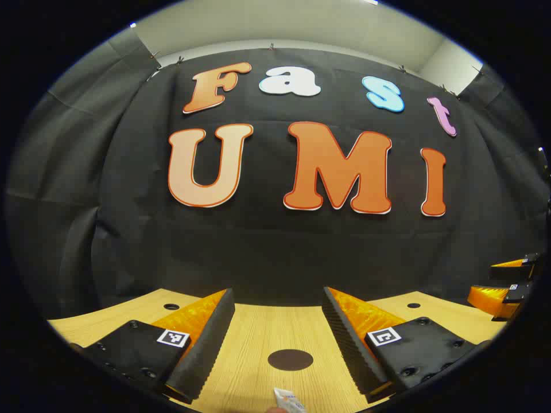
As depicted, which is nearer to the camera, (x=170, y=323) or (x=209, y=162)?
(x=170, y=323)

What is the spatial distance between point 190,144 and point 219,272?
20.19 inches

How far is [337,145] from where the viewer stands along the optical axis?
566mm

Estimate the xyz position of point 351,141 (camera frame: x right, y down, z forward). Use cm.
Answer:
(26.6, -25.9, 57.0)

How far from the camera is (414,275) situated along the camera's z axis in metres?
0.545

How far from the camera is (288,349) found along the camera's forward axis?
0.295 metres

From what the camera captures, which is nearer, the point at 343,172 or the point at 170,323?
the point at 170,323

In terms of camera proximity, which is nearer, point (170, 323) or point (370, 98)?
point (170, 323)

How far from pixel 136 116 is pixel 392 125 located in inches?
39.68

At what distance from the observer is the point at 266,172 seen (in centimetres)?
57.0

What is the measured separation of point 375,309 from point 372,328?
24 mm

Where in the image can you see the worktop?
[253,338]

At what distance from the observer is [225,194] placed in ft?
1.858

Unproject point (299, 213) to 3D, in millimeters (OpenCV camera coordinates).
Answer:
(76, 25, 566)

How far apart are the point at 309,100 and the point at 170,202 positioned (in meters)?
0.659

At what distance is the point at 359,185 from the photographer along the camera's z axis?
0.559m

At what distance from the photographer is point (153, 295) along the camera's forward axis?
0.485m

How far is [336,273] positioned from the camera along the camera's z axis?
561mm
